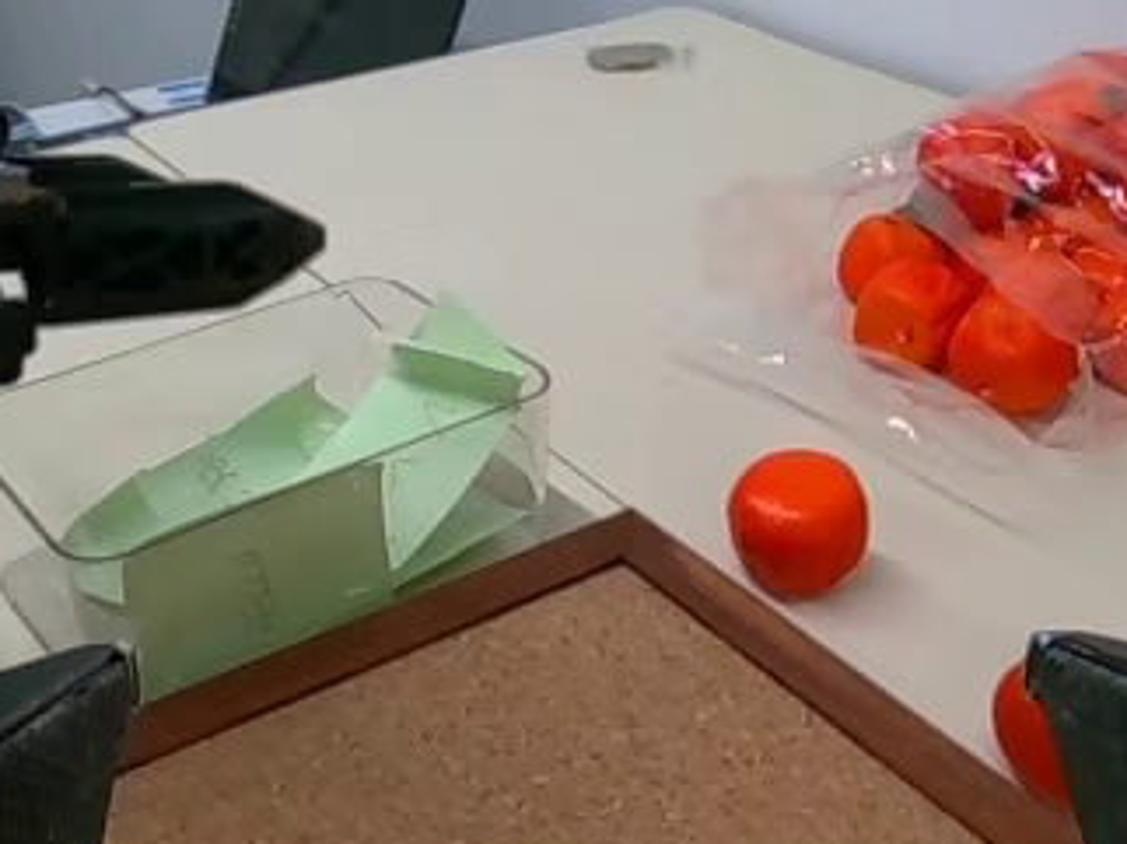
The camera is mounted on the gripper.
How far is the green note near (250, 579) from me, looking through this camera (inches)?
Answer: Close to 14.0 inches.
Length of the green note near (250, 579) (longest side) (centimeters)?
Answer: About 7.3 centimeters, I think.
